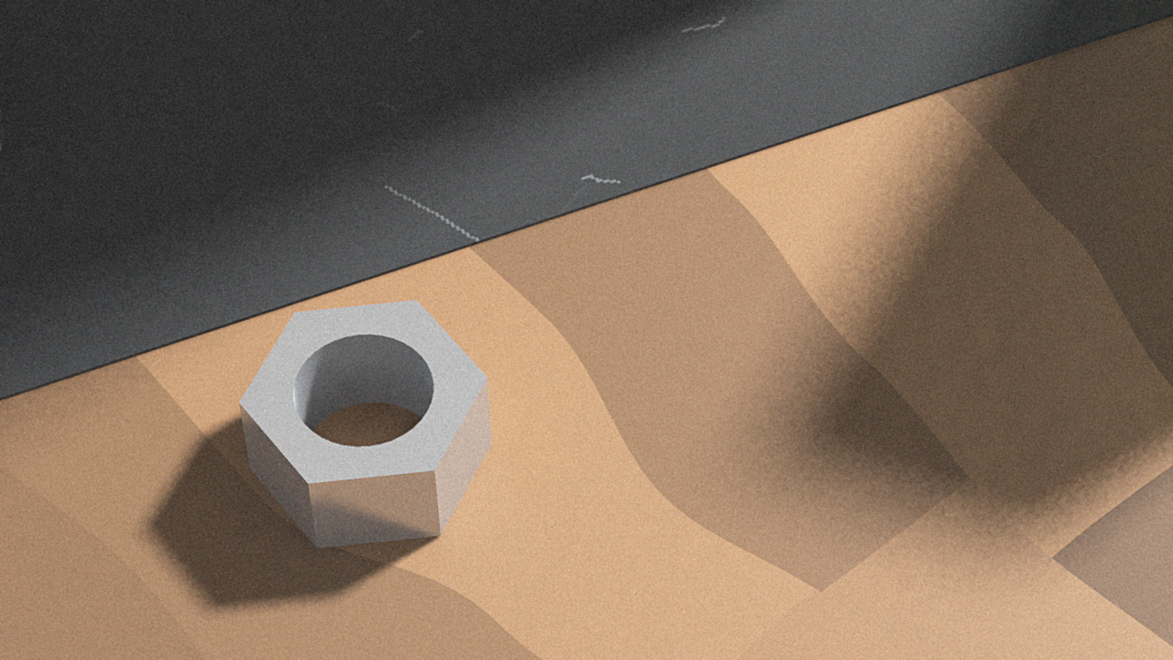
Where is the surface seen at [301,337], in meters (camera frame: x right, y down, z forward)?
(-0.043, 0.001, 0.497)

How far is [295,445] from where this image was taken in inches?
19.08

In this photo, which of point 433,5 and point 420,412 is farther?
point 433,5

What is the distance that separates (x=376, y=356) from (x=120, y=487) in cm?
4.4

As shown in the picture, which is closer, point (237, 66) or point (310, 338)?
point (310, 338)

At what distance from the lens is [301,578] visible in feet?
1.610

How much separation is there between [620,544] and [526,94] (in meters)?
0.091

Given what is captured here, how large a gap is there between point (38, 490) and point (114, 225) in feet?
0.172

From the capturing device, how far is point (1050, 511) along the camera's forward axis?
496 mm

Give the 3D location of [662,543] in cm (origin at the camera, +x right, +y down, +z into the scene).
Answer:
(1.1, 3.2, 49.3)

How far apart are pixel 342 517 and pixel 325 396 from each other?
25mm

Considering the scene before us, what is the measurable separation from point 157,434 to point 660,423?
3.04 inches

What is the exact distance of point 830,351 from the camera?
1.690 feet

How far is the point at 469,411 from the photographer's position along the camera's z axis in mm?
489

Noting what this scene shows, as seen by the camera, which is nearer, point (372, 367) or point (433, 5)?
point (372, 367)

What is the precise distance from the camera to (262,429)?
487 mm

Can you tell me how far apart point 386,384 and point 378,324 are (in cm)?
1.2

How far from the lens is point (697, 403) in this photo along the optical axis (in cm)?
50.9

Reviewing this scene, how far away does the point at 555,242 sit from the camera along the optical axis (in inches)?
20.86

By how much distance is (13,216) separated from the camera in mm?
534

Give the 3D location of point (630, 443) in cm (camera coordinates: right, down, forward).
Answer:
(0.7, 1.7, 50.5)
